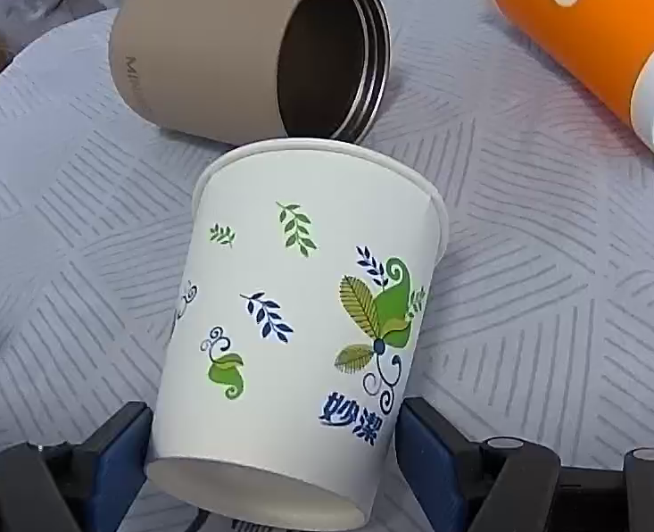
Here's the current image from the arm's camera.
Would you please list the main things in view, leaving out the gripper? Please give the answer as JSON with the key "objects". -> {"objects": ["white paper cup", "beige container", "orange and white object", "patterned cloth"]}
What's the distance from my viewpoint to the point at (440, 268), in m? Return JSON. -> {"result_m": 0.210}
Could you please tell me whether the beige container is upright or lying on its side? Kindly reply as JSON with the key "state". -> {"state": "lying on its side"}
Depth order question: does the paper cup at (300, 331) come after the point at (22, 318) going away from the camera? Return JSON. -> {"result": false}
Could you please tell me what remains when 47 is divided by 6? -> 5
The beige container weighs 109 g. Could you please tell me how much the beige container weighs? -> 109 g
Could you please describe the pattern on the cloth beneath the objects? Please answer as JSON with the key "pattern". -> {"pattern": "groups of short parallel grey lines running in different directions"}
